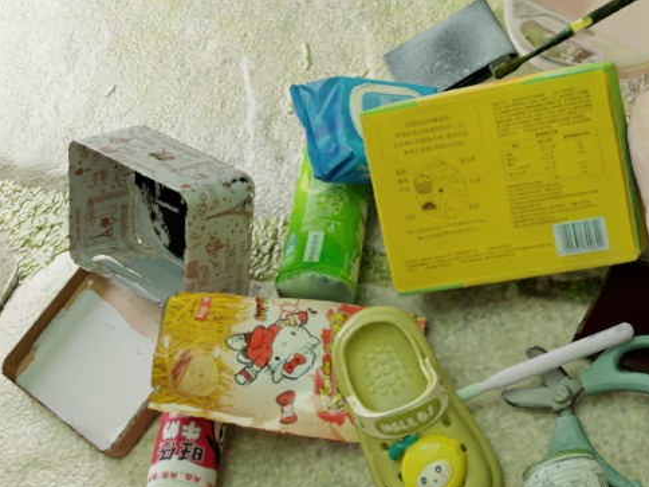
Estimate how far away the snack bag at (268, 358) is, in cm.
99.1
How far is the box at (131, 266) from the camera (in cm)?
111.0
